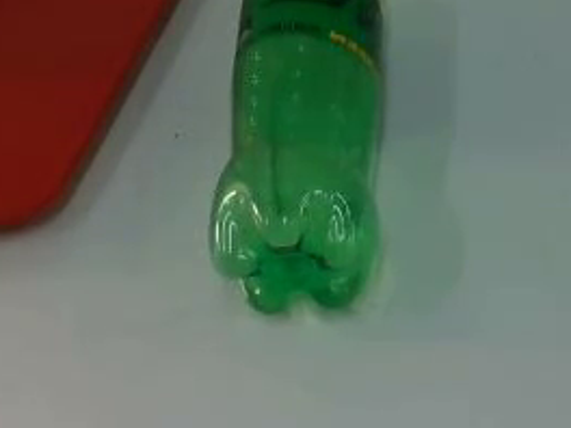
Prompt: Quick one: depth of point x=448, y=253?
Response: Roughly 20 inches from the viewpoint.

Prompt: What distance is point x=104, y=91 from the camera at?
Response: It's about 23 inches away.

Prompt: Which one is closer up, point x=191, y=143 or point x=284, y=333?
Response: Going with point x=284, y=333.

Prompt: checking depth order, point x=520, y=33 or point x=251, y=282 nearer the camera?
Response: Point x=251, y=282, I think.

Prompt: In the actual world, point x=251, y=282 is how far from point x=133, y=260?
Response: It's about 3 inches.

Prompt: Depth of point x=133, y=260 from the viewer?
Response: Roughly 21 inches.

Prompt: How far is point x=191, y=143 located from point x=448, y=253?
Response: I get 5 inches.

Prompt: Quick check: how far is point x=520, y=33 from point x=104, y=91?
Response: They're about 7 inches apart.

